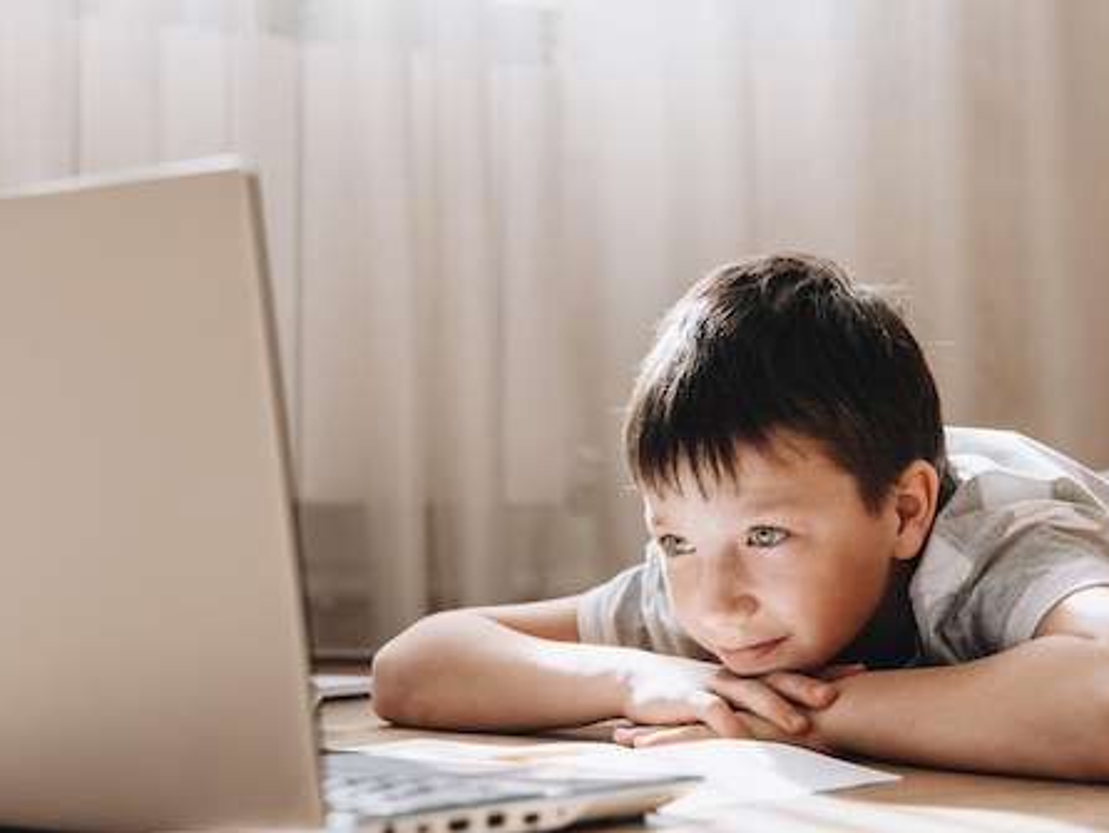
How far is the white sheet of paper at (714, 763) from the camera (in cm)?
103.8
